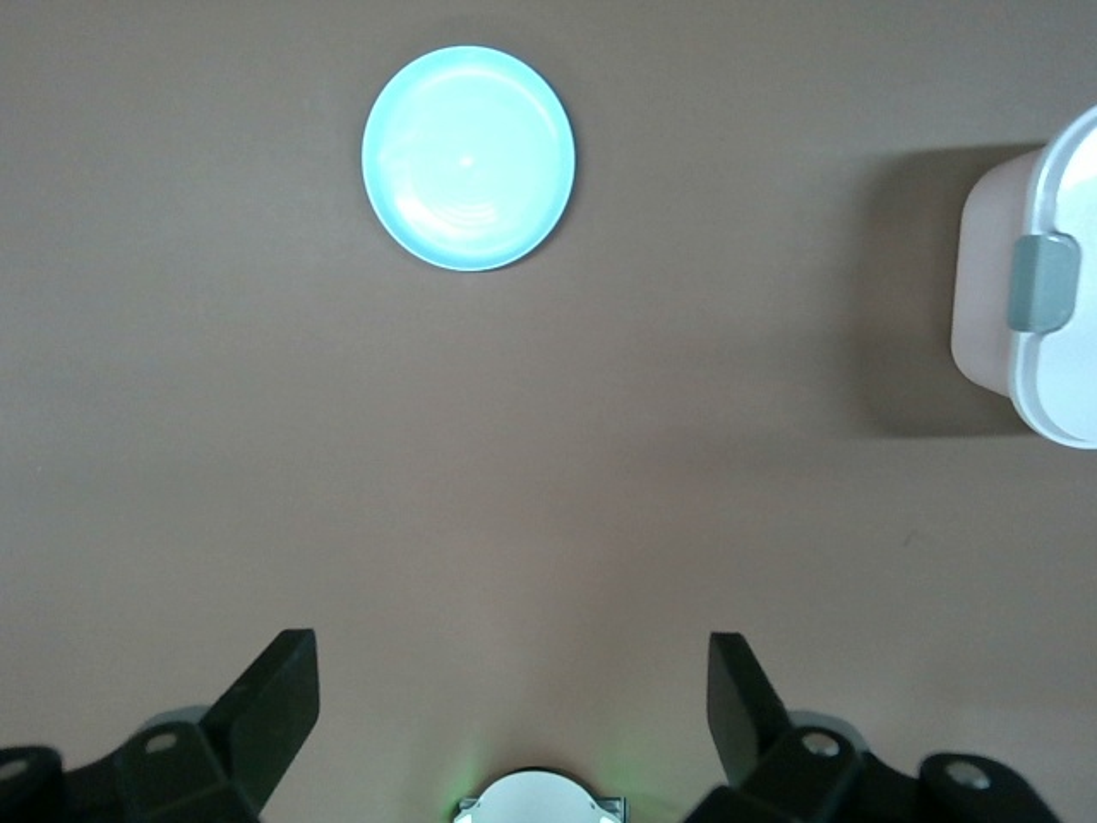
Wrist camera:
[request] Distance of the blue plate at (467, 144) from the lens (mm)?
[reply] 584
[request] Tell me the width of the blue plate at (467, 144) in the real world. Use mm.
[reply] 186
